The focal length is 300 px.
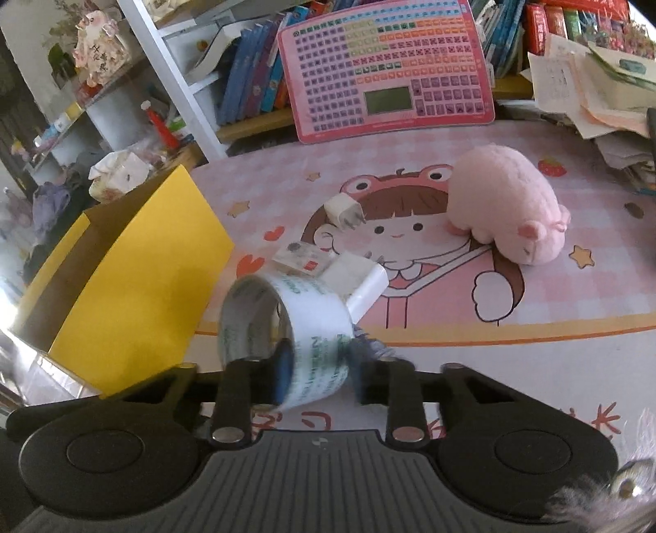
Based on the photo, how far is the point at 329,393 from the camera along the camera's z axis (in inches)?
5.92

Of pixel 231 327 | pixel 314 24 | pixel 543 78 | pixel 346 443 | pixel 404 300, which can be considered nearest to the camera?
pixel 346 443

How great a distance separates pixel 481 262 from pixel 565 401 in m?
0.128

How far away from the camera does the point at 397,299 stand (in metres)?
0.227

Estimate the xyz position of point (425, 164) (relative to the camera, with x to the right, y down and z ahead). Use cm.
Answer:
(12.9, -12.9, 33.2)

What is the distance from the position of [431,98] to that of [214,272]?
1.223 ft

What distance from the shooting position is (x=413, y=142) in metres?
0.373

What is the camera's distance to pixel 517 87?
1.085 ft

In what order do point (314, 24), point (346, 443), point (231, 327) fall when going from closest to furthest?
1. point (346, 443)
2. point (231, 327)
3. point (314, 24)

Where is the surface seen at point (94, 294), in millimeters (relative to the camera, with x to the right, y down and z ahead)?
(-163, 15, 183)

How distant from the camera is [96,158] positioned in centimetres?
60.2

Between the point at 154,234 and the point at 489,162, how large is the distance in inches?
10.87

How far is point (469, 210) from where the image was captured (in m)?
0.216

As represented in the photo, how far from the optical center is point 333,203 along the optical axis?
294mm

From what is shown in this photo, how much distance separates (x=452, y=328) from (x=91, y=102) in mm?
973

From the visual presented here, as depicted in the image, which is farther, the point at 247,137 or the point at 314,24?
the point at 247,137

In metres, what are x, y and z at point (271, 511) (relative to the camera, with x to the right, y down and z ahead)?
(-0.007, 0.037, 0.037)

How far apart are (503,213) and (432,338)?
101 mm

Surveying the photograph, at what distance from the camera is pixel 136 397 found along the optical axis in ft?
0.222

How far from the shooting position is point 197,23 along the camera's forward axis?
1.489 feet

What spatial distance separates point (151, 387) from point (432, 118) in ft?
1.478

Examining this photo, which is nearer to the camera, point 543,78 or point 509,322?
point 509,322

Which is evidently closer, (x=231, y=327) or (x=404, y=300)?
(x=231, y=327)
